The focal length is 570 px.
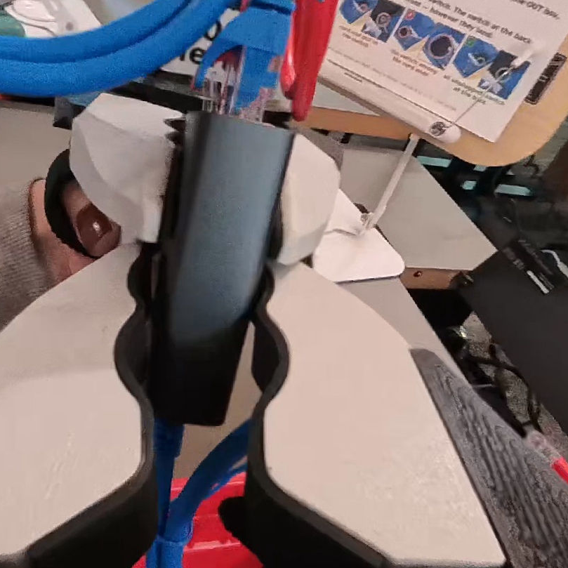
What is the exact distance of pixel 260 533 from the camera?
7.6 centimetres

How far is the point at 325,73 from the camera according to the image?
53.5 centimetres

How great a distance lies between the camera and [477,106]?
50.7 centimetres

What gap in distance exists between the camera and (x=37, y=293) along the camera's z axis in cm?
25.3
